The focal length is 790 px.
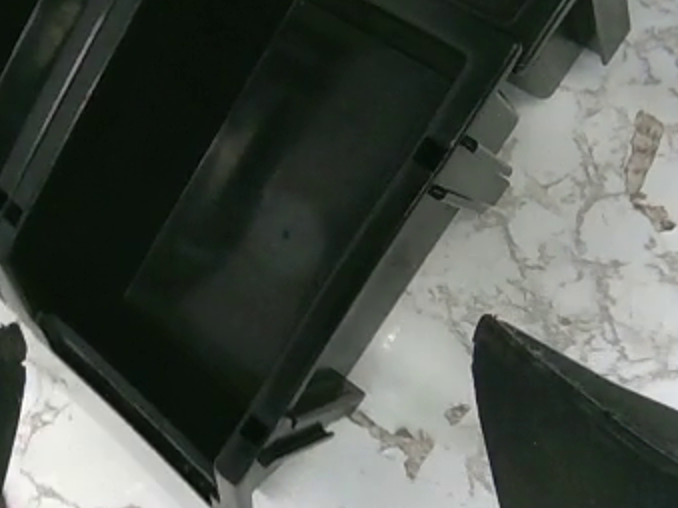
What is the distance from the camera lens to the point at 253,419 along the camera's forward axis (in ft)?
0.724

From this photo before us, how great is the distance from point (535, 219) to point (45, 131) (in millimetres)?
167

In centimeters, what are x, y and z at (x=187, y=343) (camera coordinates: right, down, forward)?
(-6.2, 3.6, 31.5)

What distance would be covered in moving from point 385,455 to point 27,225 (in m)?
0.149

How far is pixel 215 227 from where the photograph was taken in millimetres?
315

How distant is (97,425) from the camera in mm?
330

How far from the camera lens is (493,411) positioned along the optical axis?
5.53 inches

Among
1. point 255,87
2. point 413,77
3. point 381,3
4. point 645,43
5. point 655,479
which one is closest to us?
point 655,479

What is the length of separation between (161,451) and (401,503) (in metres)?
0.088

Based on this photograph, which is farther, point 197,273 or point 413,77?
point 197,273

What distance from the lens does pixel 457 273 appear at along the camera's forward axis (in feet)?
0.924

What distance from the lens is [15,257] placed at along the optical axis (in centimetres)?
25.8

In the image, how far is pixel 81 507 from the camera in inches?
12.99

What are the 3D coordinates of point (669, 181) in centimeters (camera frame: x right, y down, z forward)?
(10.4, -2.3, 26.1)

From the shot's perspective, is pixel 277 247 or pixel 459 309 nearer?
pixel 459 309

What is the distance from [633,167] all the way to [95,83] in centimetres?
17.6

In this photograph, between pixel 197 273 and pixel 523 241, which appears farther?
pixel 197 273

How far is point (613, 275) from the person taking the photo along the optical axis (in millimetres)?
264

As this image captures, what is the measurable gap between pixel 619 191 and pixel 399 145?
0.248 feet

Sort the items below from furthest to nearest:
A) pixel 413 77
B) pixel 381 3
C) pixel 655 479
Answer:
1. pixel 413 77
2. pixel 381 3
3. pixel 655 479

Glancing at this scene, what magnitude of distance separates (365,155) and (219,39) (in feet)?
0.225

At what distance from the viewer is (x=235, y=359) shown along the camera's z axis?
0.308m

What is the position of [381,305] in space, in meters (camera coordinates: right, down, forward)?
(0.014, 0.018, 0.276)
